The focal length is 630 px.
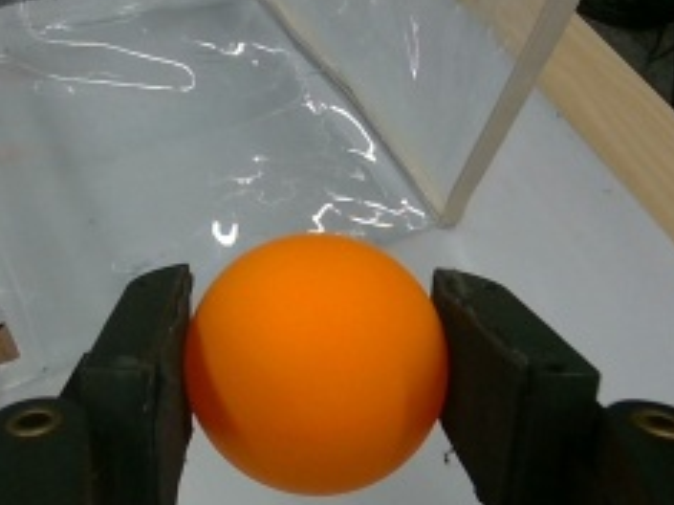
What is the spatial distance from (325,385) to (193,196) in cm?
25.2

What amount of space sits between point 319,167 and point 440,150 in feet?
0.225

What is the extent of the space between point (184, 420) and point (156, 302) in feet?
0.056

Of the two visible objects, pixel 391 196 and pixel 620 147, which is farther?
pixel 620 147

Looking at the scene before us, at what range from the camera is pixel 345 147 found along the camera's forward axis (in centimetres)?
35.1

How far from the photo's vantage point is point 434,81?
0.387m

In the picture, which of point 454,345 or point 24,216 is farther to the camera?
point 24,216

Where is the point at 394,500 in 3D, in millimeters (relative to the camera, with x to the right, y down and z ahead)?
(23, 102, 256)

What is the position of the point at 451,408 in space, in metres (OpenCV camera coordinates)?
(0.016, 0.023, 0.092)

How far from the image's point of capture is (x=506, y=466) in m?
0.076

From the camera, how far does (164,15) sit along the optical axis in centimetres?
37.7

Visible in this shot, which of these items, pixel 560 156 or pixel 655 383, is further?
pixel 560 156

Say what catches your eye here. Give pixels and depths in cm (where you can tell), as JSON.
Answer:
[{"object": "orange ball", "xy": [314, 362], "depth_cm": 8.1}, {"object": "clear bag", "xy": [84, 96]}]

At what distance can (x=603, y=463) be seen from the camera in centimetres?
7.1

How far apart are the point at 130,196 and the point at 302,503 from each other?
0.561ft

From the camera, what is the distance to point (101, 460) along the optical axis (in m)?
0.070

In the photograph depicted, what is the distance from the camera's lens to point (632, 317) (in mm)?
325

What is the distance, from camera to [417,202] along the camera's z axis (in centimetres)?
34.0
